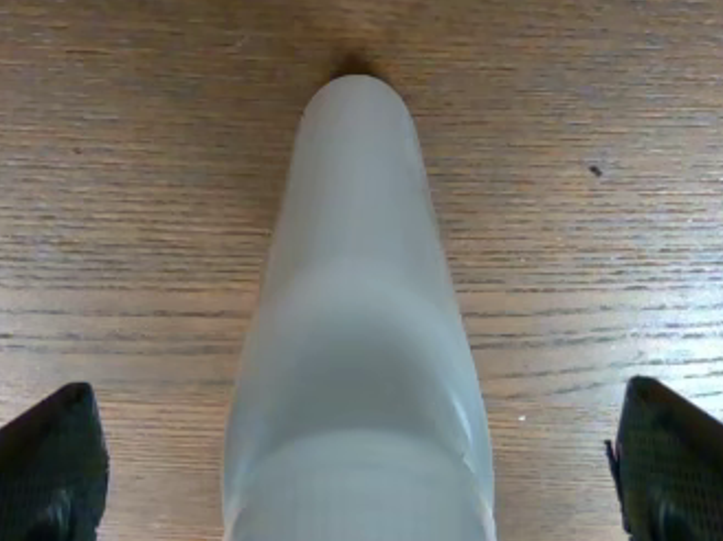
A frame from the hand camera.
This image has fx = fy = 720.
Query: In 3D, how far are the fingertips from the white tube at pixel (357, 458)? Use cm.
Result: 2.4 centimeters
